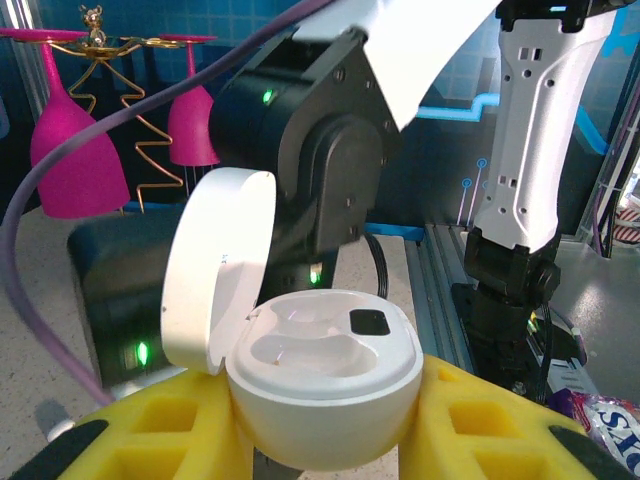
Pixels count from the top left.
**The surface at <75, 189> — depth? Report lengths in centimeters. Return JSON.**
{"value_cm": 37.9}

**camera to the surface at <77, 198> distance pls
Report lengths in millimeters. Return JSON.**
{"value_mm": 383}

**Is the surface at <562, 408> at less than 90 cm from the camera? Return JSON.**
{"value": true}

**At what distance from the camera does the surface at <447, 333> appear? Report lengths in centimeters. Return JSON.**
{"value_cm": 47.9}

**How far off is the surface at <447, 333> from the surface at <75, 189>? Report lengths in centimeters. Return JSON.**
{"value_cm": 44.2}

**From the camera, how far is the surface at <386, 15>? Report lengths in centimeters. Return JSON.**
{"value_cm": 15.9}

